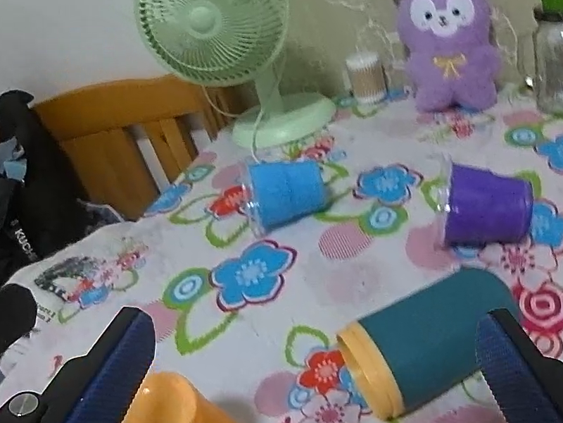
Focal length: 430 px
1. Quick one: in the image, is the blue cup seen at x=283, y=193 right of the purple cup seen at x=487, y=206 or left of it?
left
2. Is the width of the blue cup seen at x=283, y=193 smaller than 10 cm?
yes
